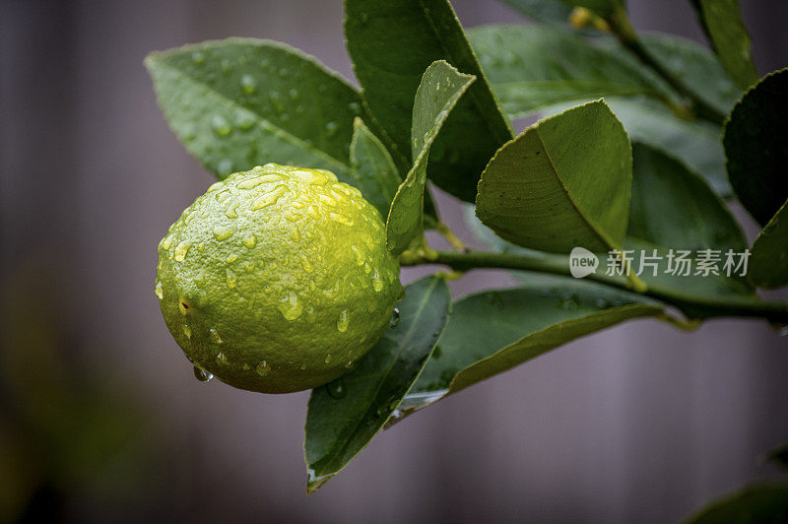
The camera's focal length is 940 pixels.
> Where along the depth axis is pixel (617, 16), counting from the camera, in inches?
Roughly 11.7 inches from the viewpoint.
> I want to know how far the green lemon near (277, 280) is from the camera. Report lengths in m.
Looks like 0.199 meters.
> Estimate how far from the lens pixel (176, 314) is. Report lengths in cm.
20.5 centimeters, roughly.
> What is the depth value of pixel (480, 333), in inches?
Around 10.1 inches.
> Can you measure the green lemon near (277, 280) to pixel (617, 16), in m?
Roughly 0.160 meters.
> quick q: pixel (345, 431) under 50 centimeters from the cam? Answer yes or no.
Yes.
